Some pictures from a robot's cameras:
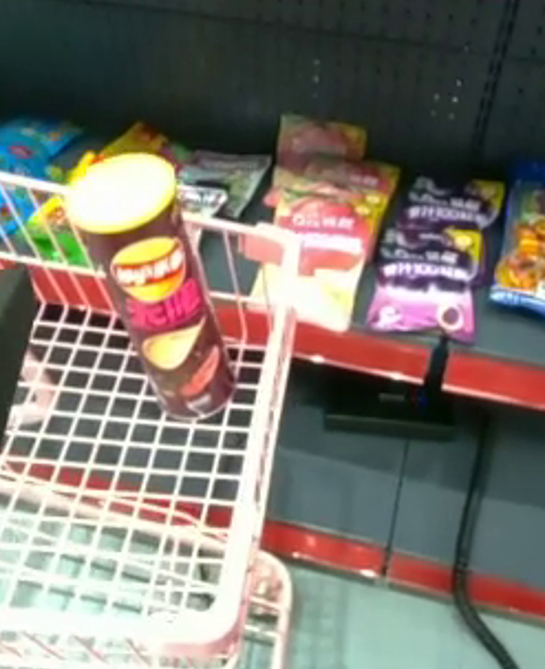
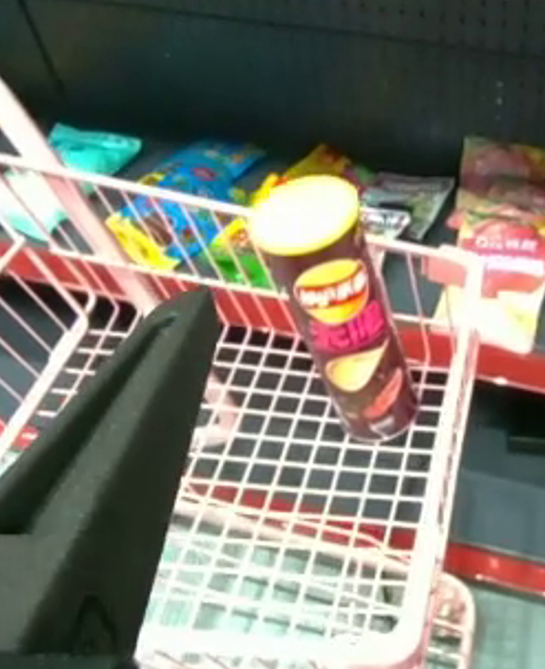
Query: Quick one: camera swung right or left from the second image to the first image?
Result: right
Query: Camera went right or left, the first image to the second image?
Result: left
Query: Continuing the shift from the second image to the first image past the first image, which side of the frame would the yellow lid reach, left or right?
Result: left
